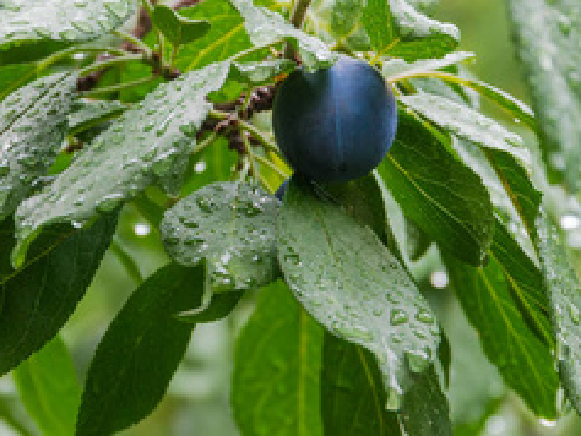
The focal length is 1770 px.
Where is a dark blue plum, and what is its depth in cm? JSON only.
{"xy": [334, 121], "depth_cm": 36.9}
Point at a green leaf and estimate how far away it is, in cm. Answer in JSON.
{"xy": [557, 30], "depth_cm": 32.3}
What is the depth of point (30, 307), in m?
0.40
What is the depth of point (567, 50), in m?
0.32
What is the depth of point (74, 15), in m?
0.36
